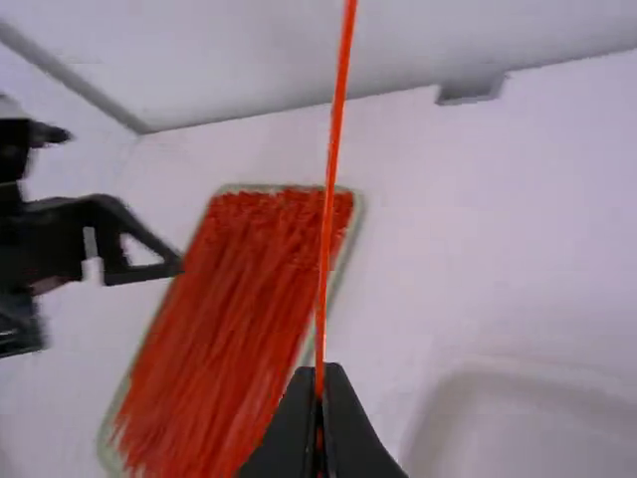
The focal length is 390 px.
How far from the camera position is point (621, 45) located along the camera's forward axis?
12.80 inches

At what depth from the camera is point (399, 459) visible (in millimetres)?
239

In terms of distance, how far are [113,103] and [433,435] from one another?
0.86 m

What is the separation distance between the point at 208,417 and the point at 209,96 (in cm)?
49.8

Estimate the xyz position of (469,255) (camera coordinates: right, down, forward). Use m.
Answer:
(0.120, 0.010, 0.314)

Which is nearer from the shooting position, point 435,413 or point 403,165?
point 435,413

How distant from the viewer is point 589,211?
275 mm

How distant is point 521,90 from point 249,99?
0.40 metres

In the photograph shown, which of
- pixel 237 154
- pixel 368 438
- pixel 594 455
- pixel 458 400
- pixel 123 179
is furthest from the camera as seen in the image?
pixel 123 179

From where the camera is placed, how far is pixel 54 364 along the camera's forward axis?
2.084 ft

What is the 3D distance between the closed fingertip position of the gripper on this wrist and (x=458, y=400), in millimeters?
198

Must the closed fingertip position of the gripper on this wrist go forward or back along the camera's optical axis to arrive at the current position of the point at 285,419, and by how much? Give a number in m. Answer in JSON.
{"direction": "back", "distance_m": 0.028}

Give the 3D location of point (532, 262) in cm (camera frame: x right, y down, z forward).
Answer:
(15.5, 1.4, 28.3)

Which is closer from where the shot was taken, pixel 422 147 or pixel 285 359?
pixel 285 359

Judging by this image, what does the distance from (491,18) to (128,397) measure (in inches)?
22.41

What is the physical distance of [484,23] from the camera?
353mm

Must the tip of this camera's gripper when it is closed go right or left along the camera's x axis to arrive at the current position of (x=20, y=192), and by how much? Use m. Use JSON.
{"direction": "left", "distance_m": 0.185}

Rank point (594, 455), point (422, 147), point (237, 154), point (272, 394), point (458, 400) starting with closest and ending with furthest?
point (594, 455), point (458, 400), point (272, 394), point (422, 147), point (237, 154)

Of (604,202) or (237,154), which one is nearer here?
(604,202)

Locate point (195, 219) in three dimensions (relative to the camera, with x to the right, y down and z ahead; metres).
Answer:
(-0.184, -0.035, 0.578)

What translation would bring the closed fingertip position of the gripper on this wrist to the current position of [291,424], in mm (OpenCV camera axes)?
(-6, -4, -30)

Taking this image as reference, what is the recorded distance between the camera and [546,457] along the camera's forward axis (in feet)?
0.75

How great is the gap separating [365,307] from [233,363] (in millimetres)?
148

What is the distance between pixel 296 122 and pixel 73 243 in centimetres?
34.6

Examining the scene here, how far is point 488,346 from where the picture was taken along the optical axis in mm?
276

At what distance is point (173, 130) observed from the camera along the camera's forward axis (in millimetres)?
779

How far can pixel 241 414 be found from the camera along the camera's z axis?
36.0 centimetres
